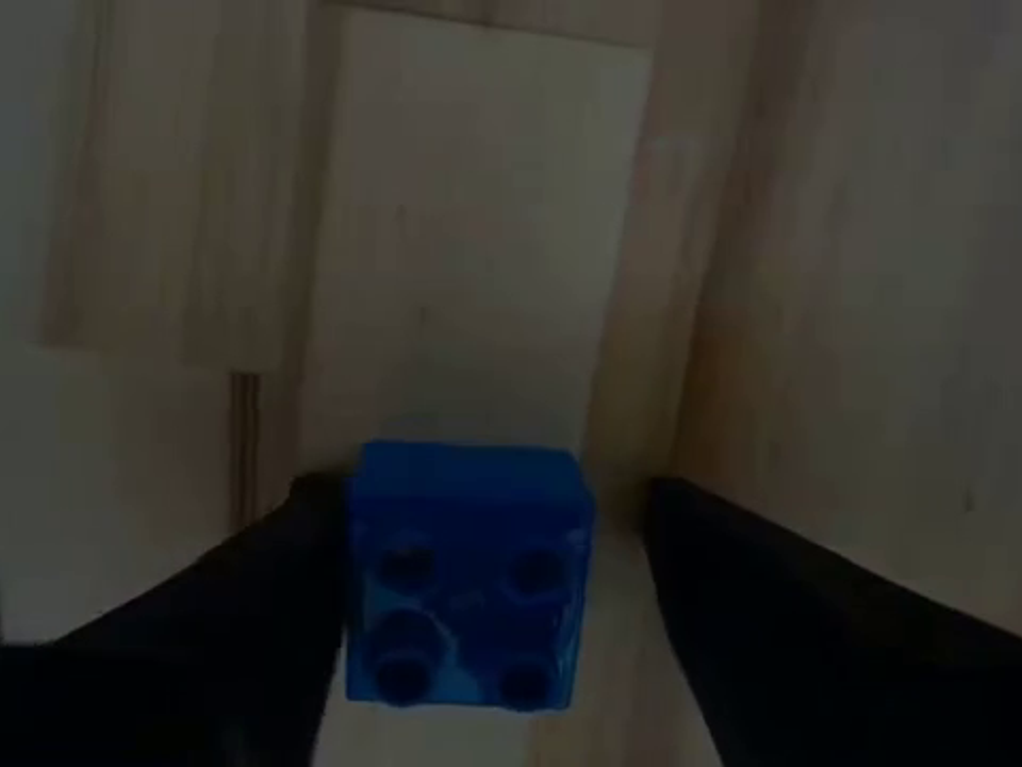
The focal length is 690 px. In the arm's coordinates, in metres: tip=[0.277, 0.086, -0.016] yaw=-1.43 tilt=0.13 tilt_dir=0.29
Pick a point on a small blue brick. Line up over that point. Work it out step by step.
Small blue brick: at (469, 574)
Spot straight below the gripper: (511, 509)
Offset right in the picture: about -0.007 m
Offset up in the picture: about 0.004 m
Picture right, in the arm's axes = (cos(yaw), sin(yaw)) = (cos(-1.43), sin(-1.43)) = (0.140, -0.990)
Picture up, in the arm's axes = (-sin(yaw), cos(yaw)) = (0.990, 0.140)
Move = offset right * picture right + offset up * picture up = -0.007 * (0.140, -0.990) + 0.004 * (0.990, 0.140) = (0.003, 0.007) m
Target = tip + move = (0.277, 0.086) + (0.003, 0.007) = (0.280, 0.093) m
Length of the move = sqrt(0.003^2 + 0.007^2) = 0.008 m
Lined up to begin with (within 0.02 m)? 0.008 < 0.02, so yes
